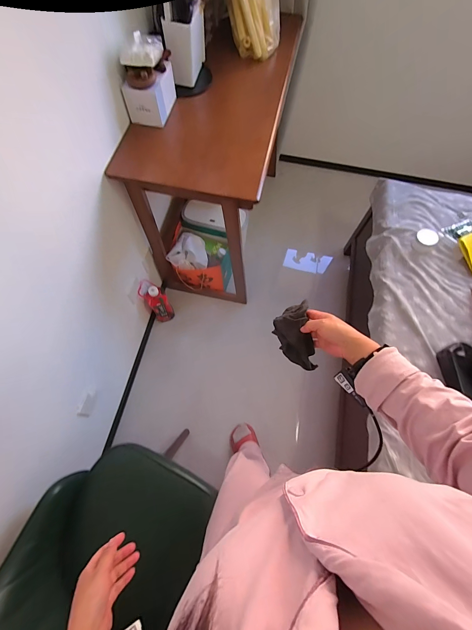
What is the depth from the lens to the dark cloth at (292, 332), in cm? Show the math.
Edge pixels: (302, 301), (314, 370)
Physical size parallel to the image plane ≈ 13.8 cm
Size in pixels = √((314 − 302)² + (370 − 301)²) = 70 px
Focal length ≈ 280 px
Depth = focal length × physical size ÷ size in pixels = 280 × 13.8 ÷ 70 = 55.2 cm
